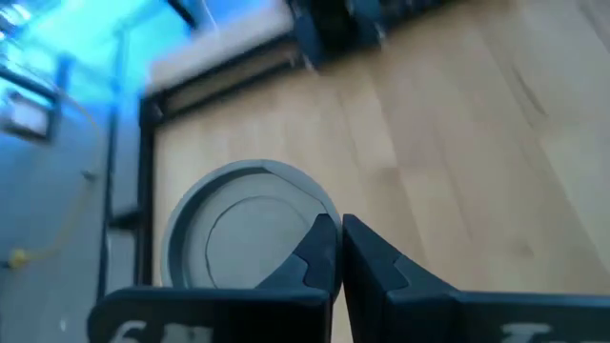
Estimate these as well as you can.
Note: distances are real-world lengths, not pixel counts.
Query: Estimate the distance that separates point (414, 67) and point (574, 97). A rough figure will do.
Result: It comes to 17 centimetres.
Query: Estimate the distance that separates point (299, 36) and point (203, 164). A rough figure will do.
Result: It comes to 25 centimetres.
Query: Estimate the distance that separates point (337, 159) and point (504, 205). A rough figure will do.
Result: It comes to 19 centimetres.
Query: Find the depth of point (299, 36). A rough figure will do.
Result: Roughly 47 centimetres.
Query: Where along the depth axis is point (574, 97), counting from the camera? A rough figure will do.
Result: Depth: 32 centimetres.
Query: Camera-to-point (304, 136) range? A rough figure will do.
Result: Around 43 centimetres.
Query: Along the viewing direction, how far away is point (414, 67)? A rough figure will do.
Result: The depth is 40 centimetres.
